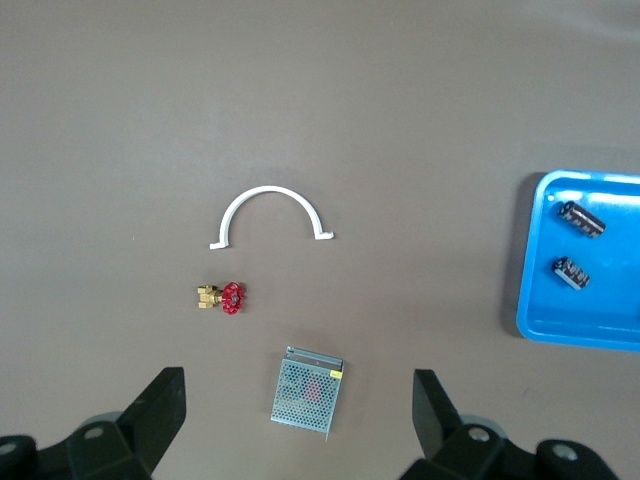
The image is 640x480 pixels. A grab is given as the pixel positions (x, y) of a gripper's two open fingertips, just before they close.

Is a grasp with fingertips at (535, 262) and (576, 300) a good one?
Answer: No

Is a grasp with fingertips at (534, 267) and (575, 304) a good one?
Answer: No

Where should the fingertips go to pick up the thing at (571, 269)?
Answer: [[554, 283], [576, 260]]

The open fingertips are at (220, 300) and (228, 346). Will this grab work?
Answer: No

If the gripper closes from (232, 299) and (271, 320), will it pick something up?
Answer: No

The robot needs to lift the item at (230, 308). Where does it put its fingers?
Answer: [[217, 294], [251, 297]]

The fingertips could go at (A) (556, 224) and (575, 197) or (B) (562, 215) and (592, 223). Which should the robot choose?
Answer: A

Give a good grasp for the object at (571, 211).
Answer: [[567, 231], [587, 207]]

